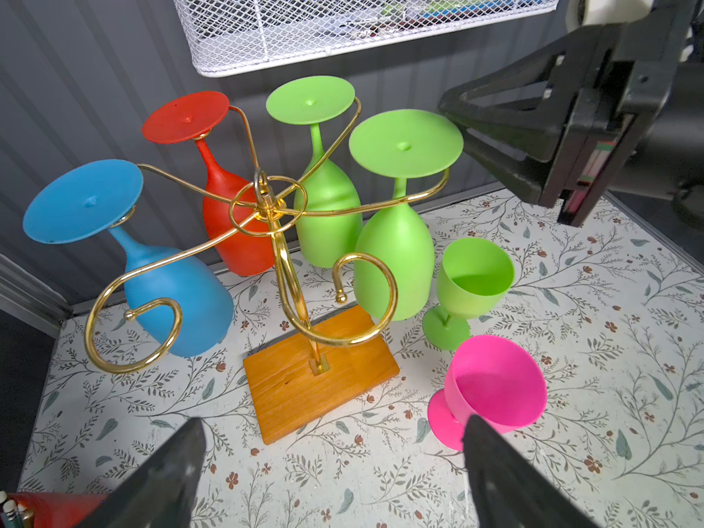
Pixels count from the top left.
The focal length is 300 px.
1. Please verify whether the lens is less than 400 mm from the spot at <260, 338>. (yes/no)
no
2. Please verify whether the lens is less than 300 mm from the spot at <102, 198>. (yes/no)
yes
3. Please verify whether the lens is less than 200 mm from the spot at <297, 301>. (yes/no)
no
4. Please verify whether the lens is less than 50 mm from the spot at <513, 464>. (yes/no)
no
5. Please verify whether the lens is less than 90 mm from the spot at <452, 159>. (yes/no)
no
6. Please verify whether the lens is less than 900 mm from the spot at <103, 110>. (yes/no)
yes
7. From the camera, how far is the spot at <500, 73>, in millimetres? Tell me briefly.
The depth of the spot at <500, 73> is 189 mm.
